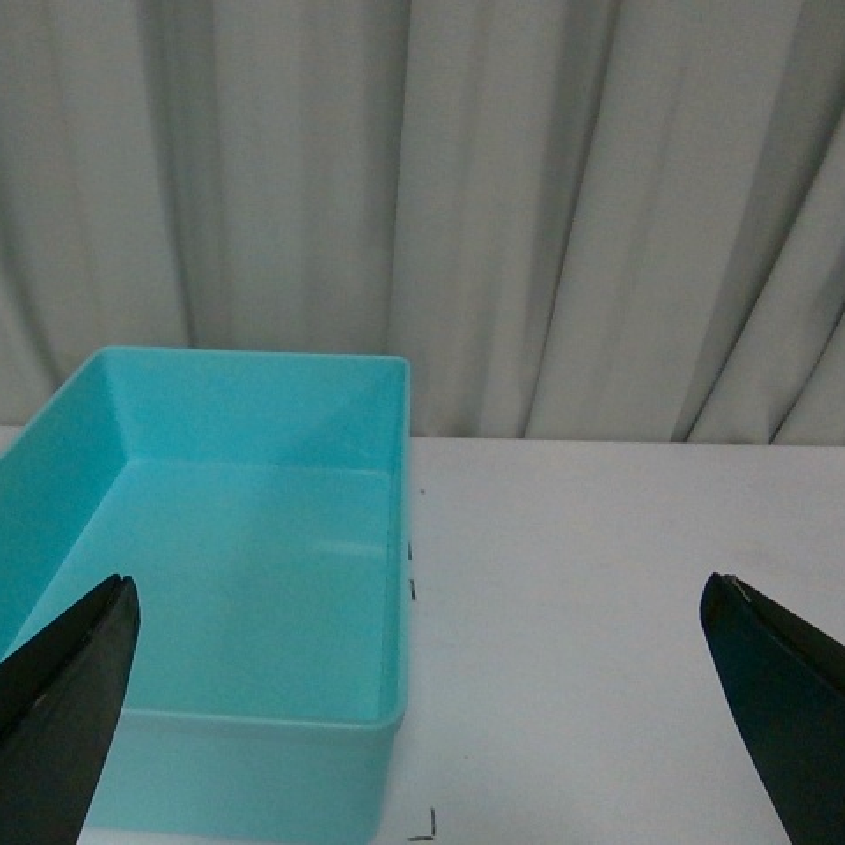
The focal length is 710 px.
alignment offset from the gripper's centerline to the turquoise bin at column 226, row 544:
left by 92 millimetres, down by 245 millimetres
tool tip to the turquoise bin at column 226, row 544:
406 millimetres
